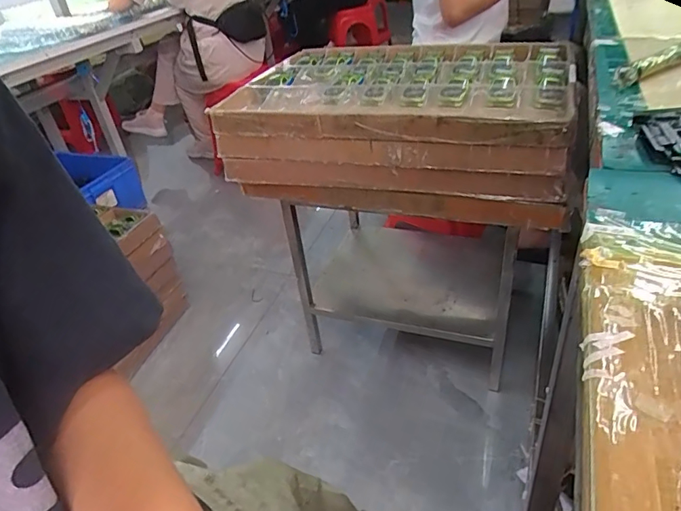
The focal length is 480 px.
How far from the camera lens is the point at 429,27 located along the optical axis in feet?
4.24

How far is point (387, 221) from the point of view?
1.49m

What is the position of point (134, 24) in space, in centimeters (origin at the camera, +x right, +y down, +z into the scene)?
(-70.0, -78.6, 163.1)

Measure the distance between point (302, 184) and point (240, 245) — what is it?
947mm

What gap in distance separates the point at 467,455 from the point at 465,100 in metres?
0.74

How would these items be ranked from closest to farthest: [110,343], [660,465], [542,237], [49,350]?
[660,465], [49,350], [110,343], [542,237]

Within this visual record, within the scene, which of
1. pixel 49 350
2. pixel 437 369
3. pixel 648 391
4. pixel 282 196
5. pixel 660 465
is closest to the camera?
pixel 660 465

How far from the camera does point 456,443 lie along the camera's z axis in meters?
1.07

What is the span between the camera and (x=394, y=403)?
1.17 metres

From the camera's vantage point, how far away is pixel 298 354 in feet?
4.33

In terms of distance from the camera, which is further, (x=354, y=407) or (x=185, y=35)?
(x=185, y=35)

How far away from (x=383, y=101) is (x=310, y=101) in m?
0.16

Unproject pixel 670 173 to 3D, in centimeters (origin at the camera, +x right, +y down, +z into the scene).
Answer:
(23.9, -5.9, 34.7)

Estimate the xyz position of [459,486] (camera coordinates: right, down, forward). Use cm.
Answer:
(25.2, 48.7, 101.3)

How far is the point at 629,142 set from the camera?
407 millimetres

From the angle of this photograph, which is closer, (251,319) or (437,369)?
(437,369)

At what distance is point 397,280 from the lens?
1.38m

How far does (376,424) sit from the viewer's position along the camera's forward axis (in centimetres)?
113.7

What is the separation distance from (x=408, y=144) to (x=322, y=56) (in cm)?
45.5

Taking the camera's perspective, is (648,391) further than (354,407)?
No

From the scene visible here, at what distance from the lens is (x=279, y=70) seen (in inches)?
42.48

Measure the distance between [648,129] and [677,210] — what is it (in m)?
0.12

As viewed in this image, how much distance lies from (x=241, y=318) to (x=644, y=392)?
133.3 cm
